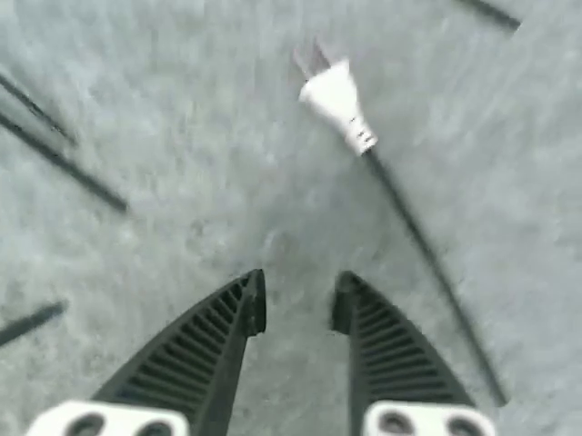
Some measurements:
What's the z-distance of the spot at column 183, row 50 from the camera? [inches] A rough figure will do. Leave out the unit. 7
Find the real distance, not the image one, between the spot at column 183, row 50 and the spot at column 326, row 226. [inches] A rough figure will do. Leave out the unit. 4
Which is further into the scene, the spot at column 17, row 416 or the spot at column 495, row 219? spot at column 495, row 219
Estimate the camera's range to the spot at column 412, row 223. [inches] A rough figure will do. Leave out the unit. 7
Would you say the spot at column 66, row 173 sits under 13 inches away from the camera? yes
